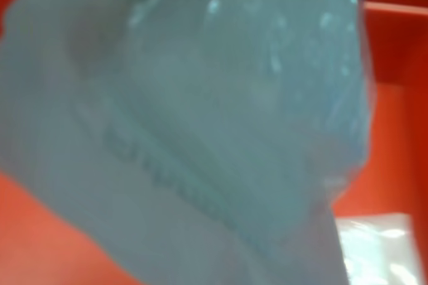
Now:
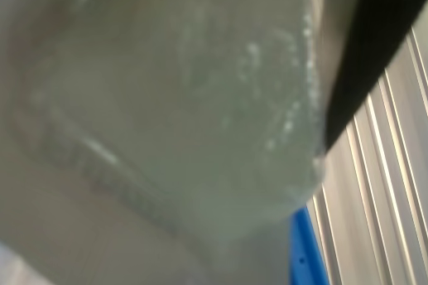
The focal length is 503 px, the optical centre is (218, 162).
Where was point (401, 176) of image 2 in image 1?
out of view
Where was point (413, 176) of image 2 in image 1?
out of view
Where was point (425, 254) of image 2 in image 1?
out of view
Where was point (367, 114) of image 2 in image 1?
out of view
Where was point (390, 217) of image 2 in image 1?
out of view
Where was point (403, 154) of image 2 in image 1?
out of view
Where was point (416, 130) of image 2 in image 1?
out of view
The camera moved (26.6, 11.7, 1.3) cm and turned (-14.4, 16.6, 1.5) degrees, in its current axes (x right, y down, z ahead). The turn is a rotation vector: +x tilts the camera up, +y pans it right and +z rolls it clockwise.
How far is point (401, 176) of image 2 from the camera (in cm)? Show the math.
Same point in image 1: out of view, so can't triangulate
Estimated depth ≈ 39.3 cm
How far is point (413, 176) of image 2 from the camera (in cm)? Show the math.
Same point in image 1: out of view, so can't triangulate
Estimated depth ≈ 39.7 cm
